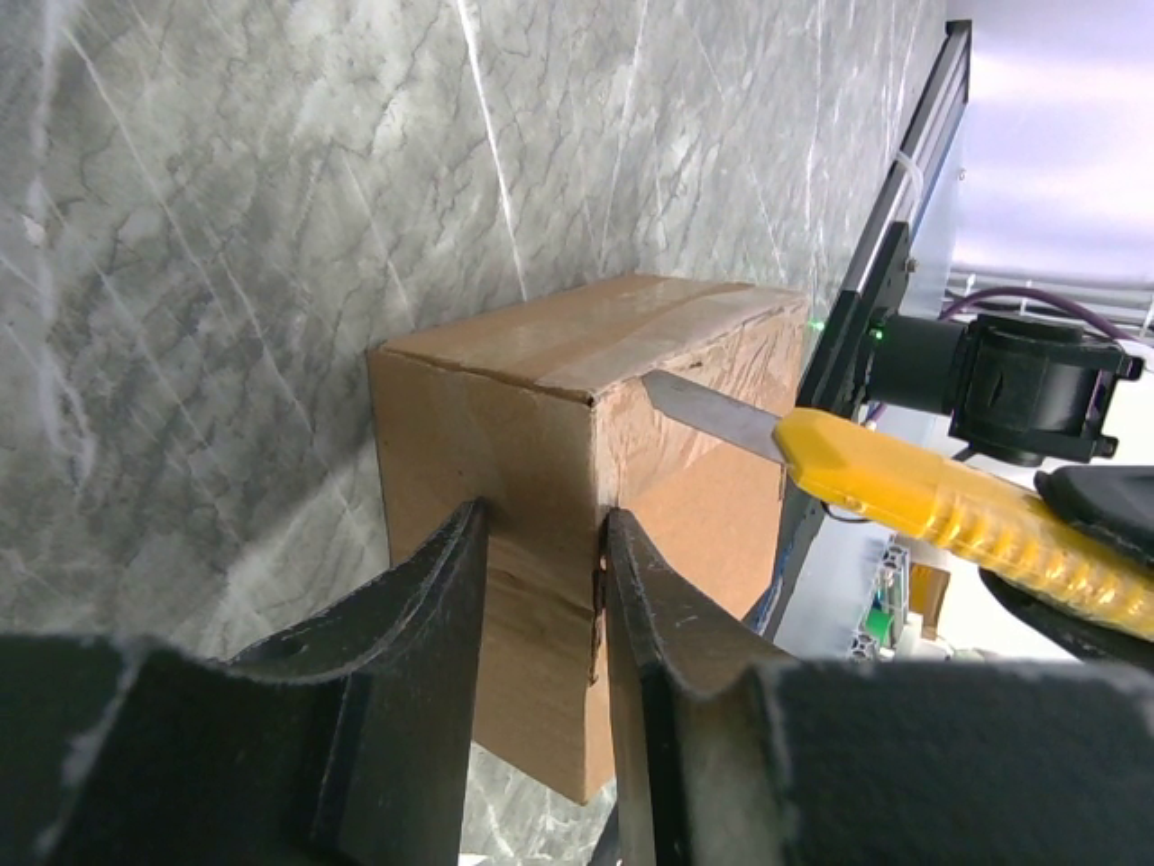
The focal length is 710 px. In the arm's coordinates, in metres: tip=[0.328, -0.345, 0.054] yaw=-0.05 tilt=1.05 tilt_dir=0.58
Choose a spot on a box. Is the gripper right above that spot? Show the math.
Box: at (514, 406)
Where the gripper would land: (404, 472)
Error right in the image ≈ -0.009 m, ignoring height (the point only appears right of the landing spot because of the viewpoint)
Error up in the image ≈ 0.028 m
Image right, in the arm's axes = (cos(yaw), sin(yaw)) = (cos(-0.05), sin(-0.05)) = (0.999, -0.050)
Image up, in the arm's axes = (-sin(yaw), cos(yaw)) = (0.050, 0.999)
Move = error right × image right + error up × image up = -0.009 × (0.999, -0.050) + 0.028 × (0.050, 0.999) = (-0.008, 0.028) m
Target = tip + move = (0.328, -0.345) + (-0.008, 0.028) = (0.320, -0.317) m
Distance to move = √((-0.008)² + 0.028²) = 0.029 m
Lined up (within 0.02 m)? 0.029 ≥ 0.02, so no
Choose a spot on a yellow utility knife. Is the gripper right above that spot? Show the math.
Yellow utility knife: at (992, 522)
Where the gripper would land: (404, 472)
Error right in the image ≈ 0.018 m
Error up in the image ≈ 0.016 m, ignoring height (the point only appears below the landing spot because of the viewpoint)
Image right, in the arm's axes = (cos(yaw), sin(yaw)) = (cos(-0.05), sin(-0.05)) = (0.999, -0.050)
Image up, in the arm's axes = (-sin(yaw), cos(yaw)) = (0.050, 0.999)
Move = error right × image right + error up × image up = 0.018 × (0.999, -0.050) + 0.016 × (0.050, 0.999) = (0.019, 0.015) m
Target = tip + move = (0.328, -0.345) + (0.019, 0.015) = (0.347, -0.330) m
Distance to move = √(0.019² + 0.015²) = 0.024 m
Lined up (within 0.02 m)? 0.024 ≥ 0.02, so no
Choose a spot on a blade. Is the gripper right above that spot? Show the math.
Blade: at (678, 397)
Where the gripper would land: (404, 472)
Error right in the image ≈ 0.013 m
Error up in the image ≈ 0.029 m
Image right, in the arm's axes = (cos(yaw), sin(yaw)) = (cos(-0.05), sin(-0.05)) = (0.999, -0.050)
Image up, in the arm's axes = (-sin(yaw), cos(yaw)) = (0.050, 0.999)
Move = error right × image right + error up × image up = 0.013 × (0.999, -0.050) + 0.029 × (0.050, 0.999) = (0.014, 0.028) m
Target = tip + move = (0.328, -0.345) + (0.014, 0.028) = (0.342, -0.317) m
Distance to move = √(0.014² + 0.028²) = 0.031 m
Lined up (within 0.02 m)? 0.031 ≥ 0.02, so no
